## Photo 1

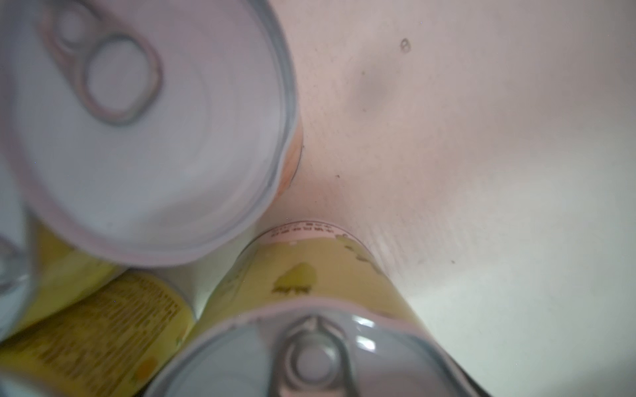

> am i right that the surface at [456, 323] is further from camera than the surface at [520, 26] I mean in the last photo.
Yes.
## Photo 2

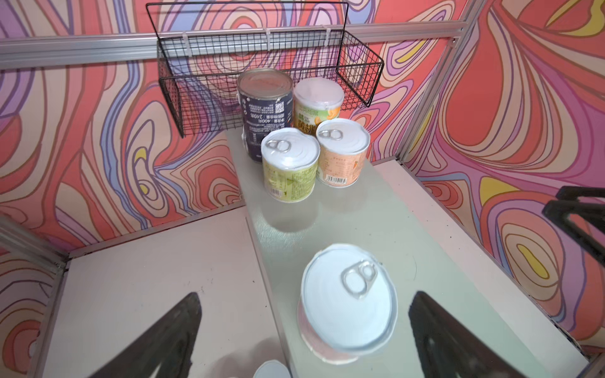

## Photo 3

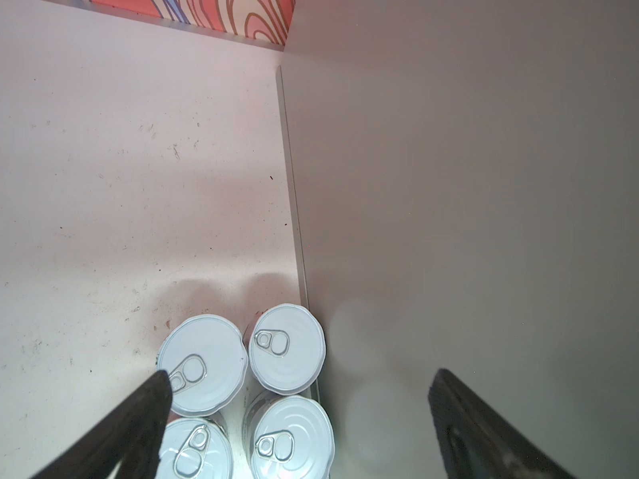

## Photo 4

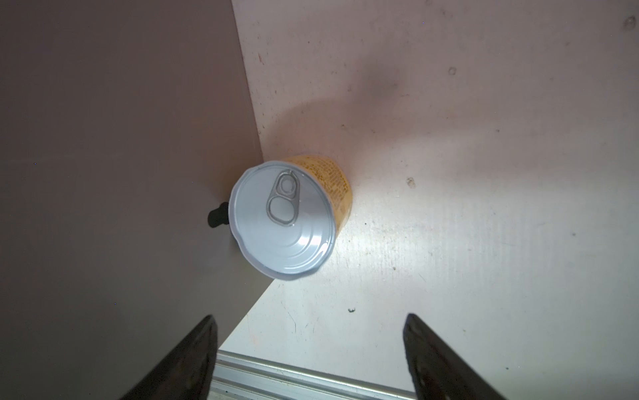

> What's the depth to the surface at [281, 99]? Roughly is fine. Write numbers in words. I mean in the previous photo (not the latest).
Four hundred eight millimetres.
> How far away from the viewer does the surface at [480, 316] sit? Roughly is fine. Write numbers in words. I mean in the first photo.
One hundred twenty-six millimetres.
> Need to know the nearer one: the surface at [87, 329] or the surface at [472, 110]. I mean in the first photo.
The surface at [87, 329].
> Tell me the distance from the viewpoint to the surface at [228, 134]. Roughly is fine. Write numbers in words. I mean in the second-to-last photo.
Three hundred sixty-nine millimetres.
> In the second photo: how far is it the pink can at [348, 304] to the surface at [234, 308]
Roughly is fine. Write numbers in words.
Four hundred fifty-six millimetres.
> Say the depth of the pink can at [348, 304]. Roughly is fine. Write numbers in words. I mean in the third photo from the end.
One hundred sixty-two millimetres.
